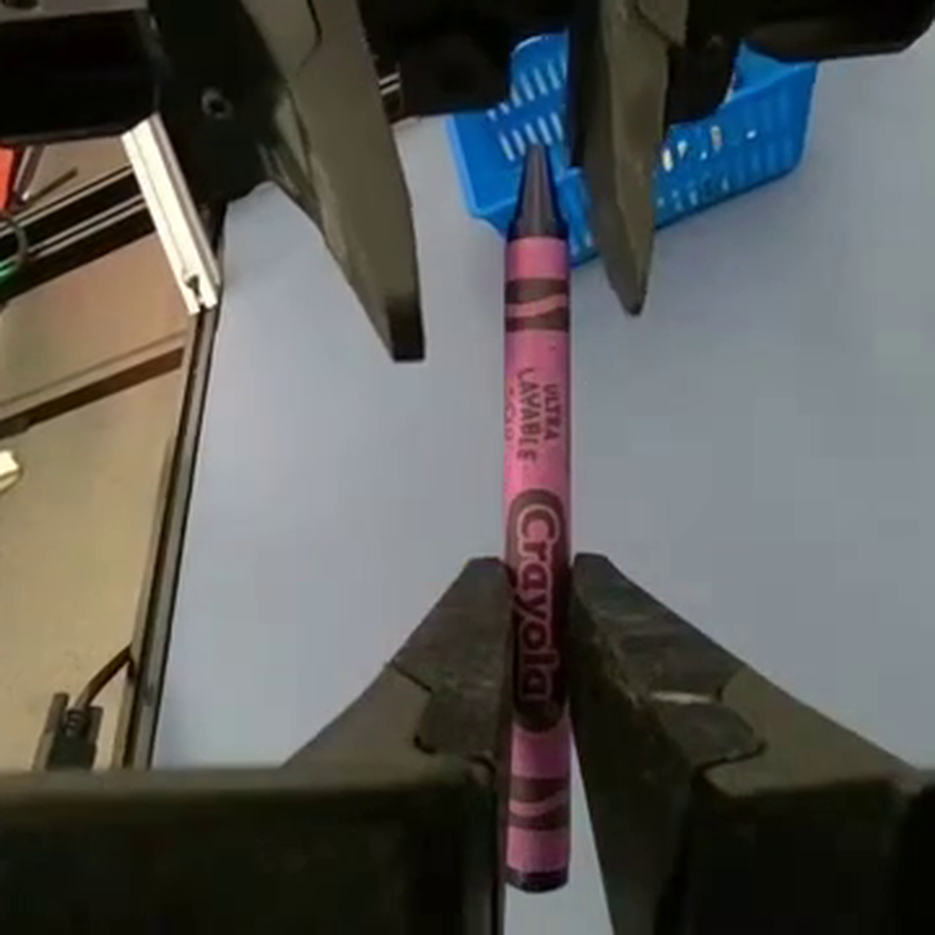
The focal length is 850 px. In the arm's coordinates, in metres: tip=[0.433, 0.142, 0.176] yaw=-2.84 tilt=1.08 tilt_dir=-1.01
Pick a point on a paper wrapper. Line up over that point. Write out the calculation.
Paper wrapper: at (533, 585)
Going straight down, the gripper lands at: (775, 885)
Error right in the picture: about 0.002 m
Error up in the picture: about -0.002 m
Picture right, in the arm's axes = (cos(yaw), sin(yaw)) = (cos(-2.84), sin(-2.84)) = (-0.955, -0.297)
Picture up, in the arm's axes = (-sin(yaw), cos(yaw)) = (0.297, -0.955)
Move = error right * picture right + error up * picture up = 0.002 * (-0.955, -0.297) + (-0.002) * (0.297, -0.955) = (-0.003, 0.001) m
Target = tip + move = (0.433, 0.142) + (-0.003, 0.001) = (0.430, 0.143) m
Distance to move = sqrt((-0.003)^2 + 0.001^2) = 0.003 m
Already lined up (within 0.02 m)? 0.003 < 0.02, so yes
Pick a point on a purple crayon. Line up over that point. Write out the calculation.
Purple crayon: at (528, 390)
Going straight down, the gripper lands at: (775, 885)
Error right in the picture: about 0.007 m, ignoring height (the point only appears left of the landing spot because of the viewpoint)
Error up in the picture: about 0.018 m
Picture right, in the arm's axes = (cos(yaw), sin(yaw)) = (cos(-2.84), sin(-2.84)) = (-0.955, -0.297)
Picture up, in the arm's axes = (-sin(yaw), cos(yaw)) = (0.297, -0.955)
Move = error right * picture right + error up * picture up = 0.007 * (-0.955, -0.297) + 0.018 * (0.297, -0.955) = (-0.001, -0.019) m
Target = tip + move = (0.433, 0.142) + (-0.001, -0.019) = (0.432, 0.123) m
Distance to move = sqrt((-0.001)^2 + (-0.019)^2) = 0.019 m
Already lined up (within 0.02 m)? 0.019 < 0.02, so yes
